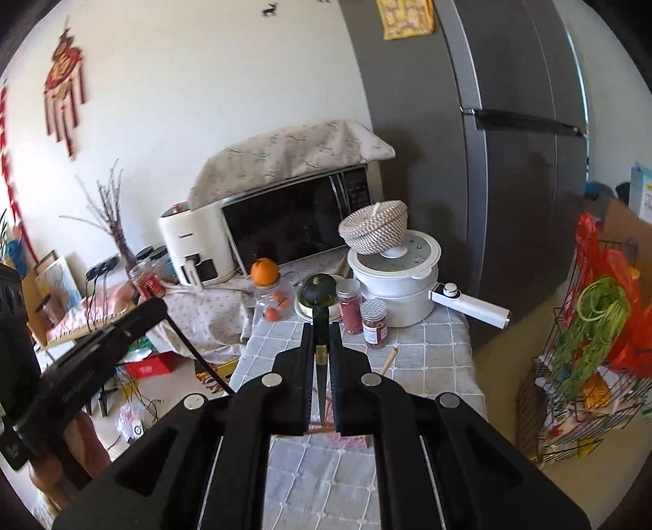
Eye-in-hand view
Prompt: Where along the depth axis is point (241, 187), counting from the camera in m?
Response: 0.634 m

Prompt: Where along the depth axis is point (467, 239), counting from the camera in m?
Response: 0.617 m

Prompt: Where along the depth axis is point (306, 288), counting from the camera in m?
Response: 0.715 m

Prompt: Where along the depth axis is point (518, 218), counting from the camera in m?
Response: 0.545 m

